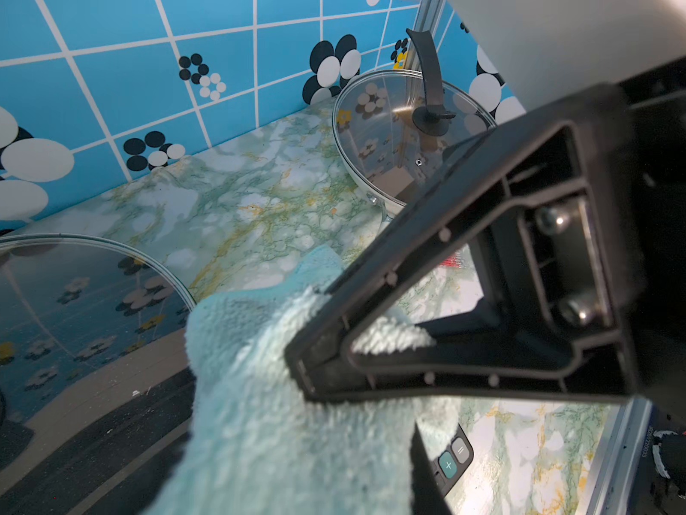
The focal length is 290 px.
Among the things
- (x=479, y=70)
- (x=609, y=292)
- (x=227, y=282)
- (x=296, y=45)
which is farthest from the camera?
(x=479, y=70)

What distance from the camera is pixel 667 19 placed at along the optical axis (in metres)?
0.050

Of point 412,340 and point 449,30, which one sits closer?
point 412,340

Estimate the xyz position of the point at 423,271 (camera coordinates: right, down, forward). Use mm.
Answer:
(19, 3, 64)

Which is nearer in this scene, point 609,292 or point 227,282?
point 609,292

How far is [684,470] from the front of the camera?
0.344 meters

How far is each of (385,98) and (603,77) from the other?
1.685 ft

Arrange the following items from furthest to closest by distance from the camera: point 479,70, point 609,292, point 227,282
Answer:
point 479,70 > point 227,282 > point 609,292

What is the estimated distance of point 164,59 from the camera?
1.241 ft

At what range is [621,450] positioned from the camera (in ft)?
1.221

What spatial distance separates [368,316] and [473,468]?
39.1 cm

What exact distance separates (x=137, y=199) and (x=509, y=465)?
608mm

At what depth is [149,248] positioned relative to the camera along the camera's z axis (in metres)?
0.424

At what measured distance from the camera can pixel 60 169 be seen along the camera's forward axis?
0.400 meters

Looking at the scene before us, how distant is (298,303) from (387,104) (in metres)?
0.530

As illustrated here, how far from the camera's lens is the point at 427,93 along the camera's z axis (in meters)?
0.410

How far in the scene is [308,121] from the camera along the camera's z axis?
566mm

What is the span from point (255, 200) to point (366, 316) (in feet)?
1.450

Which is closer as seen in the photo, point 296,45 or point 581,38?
point 581,38

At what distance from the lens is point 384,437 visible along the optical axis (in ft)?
0.222

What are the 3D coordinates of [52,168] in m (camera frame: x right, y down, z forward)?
(-0.349, -0.103, 0.394)

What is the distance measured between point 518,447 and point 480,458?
0.059 meters

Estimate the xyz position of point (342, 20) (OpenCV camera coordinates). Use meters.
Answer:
(0.002, -0.393, 0.493)
